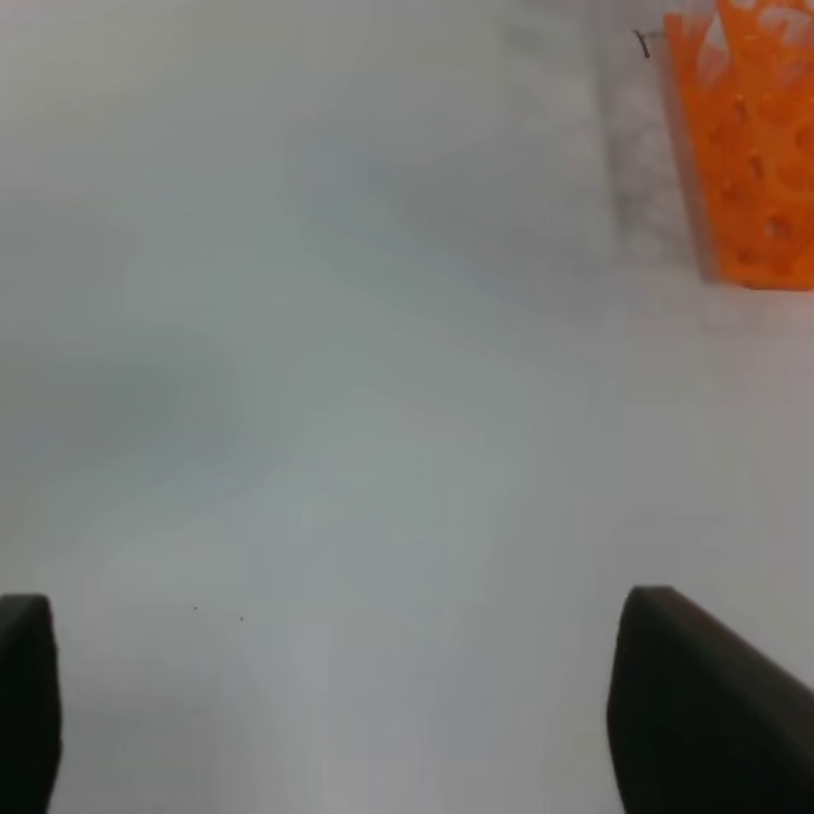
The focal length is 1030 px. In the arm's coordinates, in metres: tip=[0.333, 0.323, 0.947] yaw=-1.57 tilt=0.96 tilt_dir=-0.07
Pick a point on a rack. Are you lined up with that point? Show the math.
Rack: pixel (762, 153)
Spot straight below the gripper: below the image
Offset right in the image ≈ 0.200 m
Offset up in the image ≈ 0.274 m
Image right, in the arm's axes = (cos(yaw), sin(yaw)) = (cos(-1.57), sin(-1.57)) = (0.001, -1.000)
Image up, in the arm's axes = (-sin(yaw), cos(yaw)) = (1.000, 0.001)
Move = offset right × image right + offset up × image up = 0.200 × (0.001, -1.000) + 0.274 × (1.000, 0.001) = (0.274, -0.200) m
Target = tip + move = (0.333, 0.323) + (0.274, -0.200) = (0.607, 0.123) m
Distance to move = √(0.274² + (-0.200)²) = 0.339 m
Lined up (within 0.02 m)? 0.339 ≥ 0.02, so no
